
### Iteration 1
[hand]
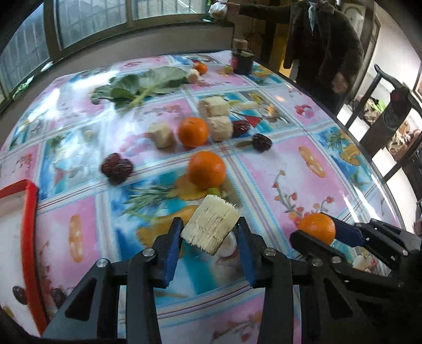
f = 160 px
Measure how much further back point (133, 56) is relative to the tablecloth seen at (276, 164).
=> 0.599 meters

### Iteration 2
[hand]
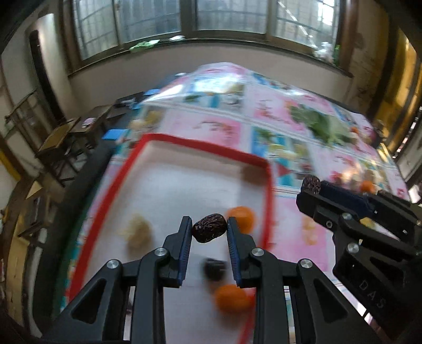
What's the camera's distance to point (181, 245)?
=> 0.084 meters

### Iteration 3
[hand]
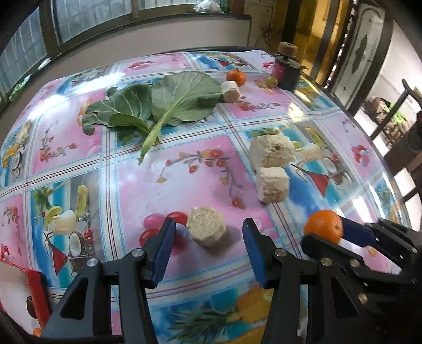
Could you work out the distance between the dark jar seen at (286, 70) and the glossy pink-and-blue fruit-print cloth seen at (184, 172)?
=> 0.246 meters
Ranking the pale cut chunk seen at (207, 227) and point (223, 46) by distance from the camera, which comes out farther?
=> point (223, 46)
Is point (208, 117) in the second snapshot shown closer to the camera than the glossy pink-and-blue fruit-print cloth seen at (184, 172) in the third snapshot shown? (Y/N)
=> N
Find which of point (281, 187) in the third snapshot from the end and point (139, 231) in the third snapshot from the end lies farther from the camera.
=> point (281, 187) in the third snapshot from the end

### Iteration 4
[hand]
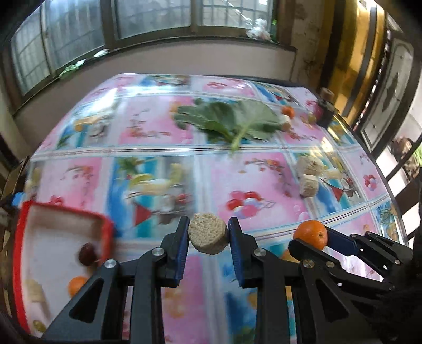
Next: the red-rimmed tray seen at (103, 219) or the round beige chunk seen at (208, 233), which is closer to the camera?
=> the round beige chunk
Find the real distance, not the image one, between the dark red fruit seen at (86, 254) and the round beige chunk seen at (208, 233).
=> 0.148 meters
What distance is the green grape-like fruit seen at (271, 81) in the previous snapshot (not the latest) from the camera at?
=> 0.231 meters
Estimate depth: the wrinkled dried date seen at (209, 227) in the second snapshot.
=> 0.110 meters
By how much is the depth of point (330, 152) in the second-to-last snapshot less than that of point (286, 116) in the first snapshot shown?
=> 0.063 meters
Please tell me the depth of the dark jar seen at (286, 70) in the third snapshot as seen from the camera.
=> 0.212 meters
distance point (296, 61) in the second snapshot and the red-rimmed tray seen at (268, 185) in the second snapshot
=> 1.180 meters
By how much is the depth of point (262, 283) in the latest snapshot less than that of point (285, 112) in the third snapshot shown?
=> 0.148 meters
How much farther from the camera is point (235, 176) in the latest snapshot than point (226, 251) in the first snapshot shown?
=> 0.093 meters
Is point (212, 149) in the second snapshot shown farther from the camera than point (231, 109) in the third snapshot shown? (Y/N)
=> Y
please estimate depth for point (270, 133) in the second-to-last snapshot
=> 0.181 meters
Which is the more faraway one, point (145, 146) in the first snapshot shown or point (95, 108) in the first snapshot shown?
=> point (95, 108) in the first snapshot shown
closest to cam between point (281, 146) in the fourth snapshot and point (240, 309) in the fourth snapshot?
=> point (240, 309) in the fourth snapshot
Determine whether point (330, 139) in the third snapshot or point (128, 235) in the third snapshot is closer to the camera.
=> point (128, 235) in the third snapshot
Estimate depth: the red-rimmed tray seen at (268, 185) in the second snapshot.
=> 0.206 meters
